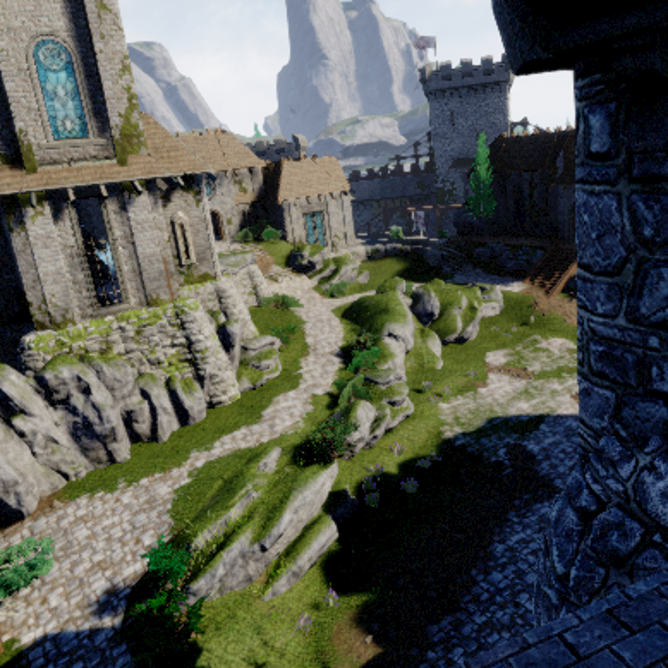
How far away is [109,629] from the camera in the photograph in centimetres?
1623

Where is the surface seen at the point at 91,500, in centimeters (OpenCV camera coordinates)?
(-870, 595, 2114)

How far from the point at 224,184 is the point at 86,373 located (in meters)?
28.6

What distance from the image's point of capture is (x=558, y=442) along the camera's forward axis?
77.5 feet

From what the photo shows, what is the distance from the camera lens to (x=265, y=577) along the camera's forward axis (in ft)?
58.4

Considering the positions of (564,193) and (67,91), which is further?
(564,193)

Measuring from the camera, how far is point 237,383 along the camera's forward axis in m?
27.6

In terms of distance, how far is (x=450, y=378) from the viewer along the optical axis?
3061 cm

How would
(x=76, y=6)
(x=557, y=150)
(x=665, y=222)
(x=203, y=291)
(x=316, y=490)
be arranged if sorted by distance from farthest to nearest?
1. (x=557, y=150)
2. (x=203, y=291)
3. (x=76, y=6)
4. (x=316, y=490)
5. (x=665, y=222)

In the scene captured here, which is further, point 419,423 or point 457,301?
point 457,301

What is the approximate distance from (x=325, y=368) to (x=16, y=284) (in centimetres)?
1477

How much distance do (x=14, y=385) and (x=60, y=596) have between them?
845 cm

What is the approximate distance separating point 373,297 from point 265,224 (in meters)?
17.0

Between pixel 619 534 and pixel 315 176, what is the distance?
47.6 m

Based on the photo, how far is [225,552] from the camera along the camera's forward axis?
55.2 ft

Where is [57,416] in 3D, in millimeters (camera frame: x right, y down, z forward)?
(-10686, 3103, 22581)

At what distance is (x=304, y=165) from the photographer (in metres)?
49.4

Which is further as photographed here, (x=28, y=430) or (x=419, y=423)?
(x=419, y=423)

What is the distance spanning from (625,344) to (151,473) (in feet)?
66.7

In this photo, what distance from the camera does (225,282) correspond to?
30184 mm

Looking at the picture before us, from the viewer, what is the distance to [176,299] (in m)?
26.3

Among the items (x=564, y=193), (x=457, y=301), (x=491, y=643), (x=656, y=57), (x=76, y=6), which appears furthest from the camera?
(x=564, y=193)

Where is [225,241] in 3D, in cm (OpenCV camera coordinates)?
(-926, -826, 4826)
